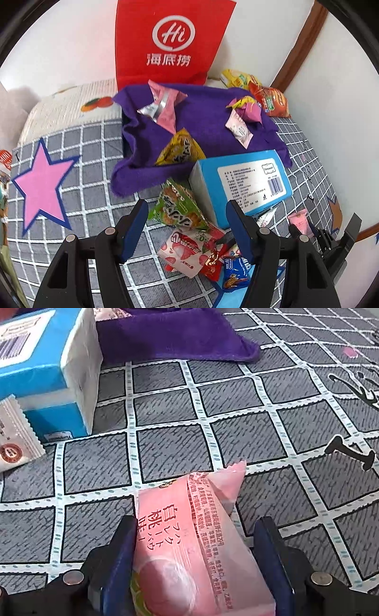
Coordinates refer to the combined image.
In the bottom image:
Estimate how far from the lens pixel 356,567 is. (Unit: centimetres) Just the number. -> 10.2
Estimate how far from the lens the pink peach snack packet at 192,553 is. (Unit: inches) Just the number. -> 3.6
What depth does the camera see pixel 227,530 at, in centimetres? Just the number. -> 9.6
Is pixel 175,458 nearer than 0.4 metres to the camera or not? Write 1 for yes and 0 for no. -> 1
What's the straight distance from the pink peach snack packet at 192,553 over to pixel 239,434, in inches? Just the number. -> 3.4
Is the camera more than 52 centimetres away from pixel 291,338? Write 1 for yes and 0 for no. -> 0
